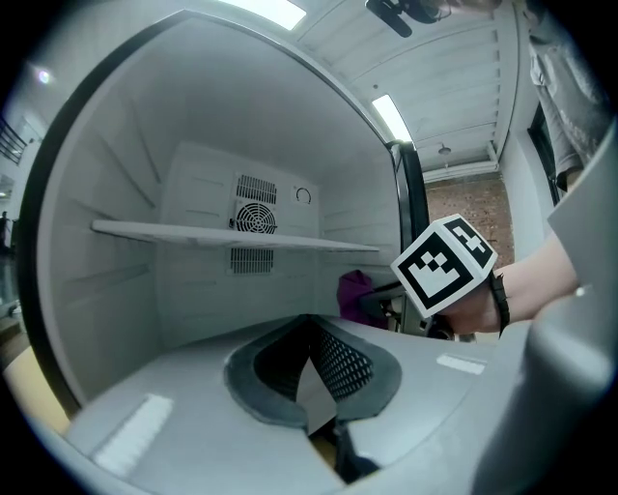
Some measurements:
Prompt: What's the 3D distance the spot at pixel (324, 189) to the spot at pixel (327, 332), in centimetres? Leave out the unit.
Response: 36.4

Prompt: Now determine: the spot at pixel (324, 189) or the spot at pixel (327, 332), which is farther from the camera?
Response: spot at pixel (324, 189)

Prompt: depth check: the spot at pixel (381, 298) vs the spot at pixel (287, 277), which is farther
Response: spot at pixel (287, 277)

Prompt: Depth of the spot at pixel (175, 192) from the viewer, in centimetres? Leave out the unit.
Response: 18.6

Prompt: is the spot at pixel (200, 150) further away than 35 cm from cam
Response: no

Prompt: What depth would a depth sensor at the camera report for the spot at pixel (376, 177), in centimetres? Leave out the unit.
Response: 27.1

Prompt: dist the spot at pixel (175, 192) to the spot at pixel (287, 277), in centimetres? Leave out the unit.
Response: 27.7

